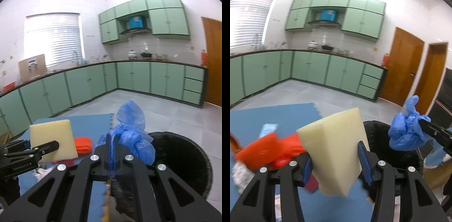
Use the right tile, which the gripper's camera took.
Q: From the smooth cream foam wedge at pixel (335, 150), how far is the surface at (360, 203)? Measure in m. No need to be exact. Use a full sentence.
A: The direct distance between the smooth cream foam wedge at pixel (335, 150) and the surface at (360, 203) works out to 0.21 m.
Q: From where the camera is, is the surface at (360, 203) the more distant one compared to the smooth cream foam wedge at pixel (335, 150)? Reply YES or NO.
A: YES
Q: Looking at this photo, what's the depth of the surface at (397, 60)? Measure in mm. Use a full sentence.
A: Measured from the camera, the surface at (397, 60) is 2023 mm away.
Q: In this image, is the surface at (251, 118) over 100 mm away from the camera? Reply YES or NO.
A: YES
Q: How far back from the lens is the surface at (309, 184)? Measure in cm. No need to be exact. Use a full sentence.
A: From the lens, the surface at (309, 184) is about 18 cm away.
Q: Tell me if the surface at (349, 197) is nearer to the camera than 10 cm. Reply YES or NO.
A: NO
